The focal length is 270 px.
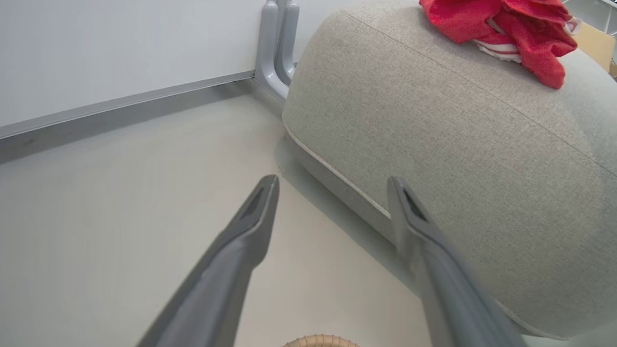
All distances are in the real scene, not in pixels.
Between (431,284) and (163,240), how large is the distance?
0.431 meters

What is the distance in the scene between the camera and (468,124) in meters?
0.293

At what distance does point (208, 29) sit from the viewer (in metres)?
0.515

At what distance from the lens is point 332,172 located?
1.477 feet

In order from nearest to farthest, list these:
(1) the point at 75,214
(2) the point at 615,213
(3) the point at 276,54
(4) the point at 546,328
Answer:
(2) the point at 615,213 < (4) the point at 546,328 < (1) the point at 75,214 < (3) the point at 276,54

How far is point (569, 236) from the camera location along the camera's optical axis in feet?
0.877

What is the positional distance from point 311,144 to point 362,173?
0.100 meters

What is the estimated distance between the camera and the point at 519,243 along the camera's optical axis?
11.81 inches

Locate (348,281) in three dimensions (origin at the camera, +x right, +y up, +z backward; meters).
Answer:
(0.068, -0.178, -0.447)

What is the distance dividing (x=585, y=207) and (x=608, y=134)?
87mm

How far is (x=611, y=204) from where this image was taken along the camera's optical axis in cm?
24.5

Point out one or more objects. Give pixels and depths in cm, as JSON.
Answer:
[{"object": "plain white wall", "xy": [107, 45], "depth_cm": 41.2}, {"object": "crumpled red clothing", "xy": [497, 18], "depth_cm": 29.0}]

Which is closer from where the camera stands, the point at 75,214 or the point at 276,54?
the point at 75,214

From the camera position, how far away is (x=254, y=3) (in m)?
0.547

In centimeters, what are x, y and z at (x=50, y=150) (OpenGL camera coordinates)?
(-43.2, 3.8, -46.0)

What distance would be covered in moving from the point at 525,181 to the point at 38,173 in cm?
67.5

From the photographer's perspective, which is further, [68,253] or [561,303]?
[68,253]

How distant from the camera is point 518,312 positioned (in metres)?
0.340
